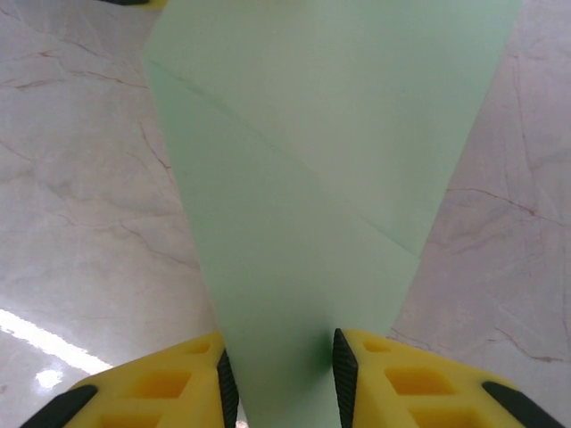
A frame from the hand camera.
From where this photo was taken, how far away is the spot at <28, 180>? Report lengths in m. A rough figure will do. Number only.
0.10

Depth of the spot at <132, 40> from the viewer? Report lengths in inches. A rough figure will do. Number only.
4

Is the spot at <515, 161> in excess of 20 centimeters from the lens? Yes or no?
no

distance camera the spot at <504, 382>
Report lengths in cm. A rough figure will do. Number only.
6

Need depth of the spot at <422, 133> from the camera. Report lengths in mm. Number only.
122

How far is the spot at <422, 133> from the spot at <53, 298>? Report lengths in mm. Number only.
130

